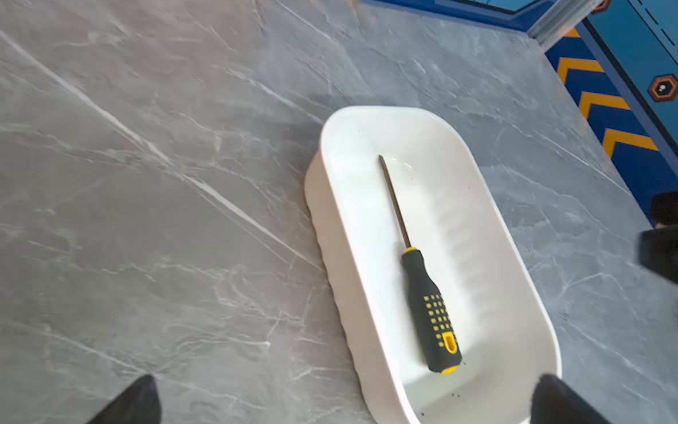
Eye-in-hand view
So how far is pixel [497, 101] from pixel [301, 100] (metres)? 0.333
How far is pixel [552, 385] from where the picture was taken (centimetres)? 9.1
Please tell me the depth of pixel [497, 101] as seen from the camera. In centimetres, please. 56.2
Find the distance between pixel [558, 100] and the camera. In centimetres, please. 66.3
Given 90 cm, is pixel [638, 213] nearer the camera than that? Yes
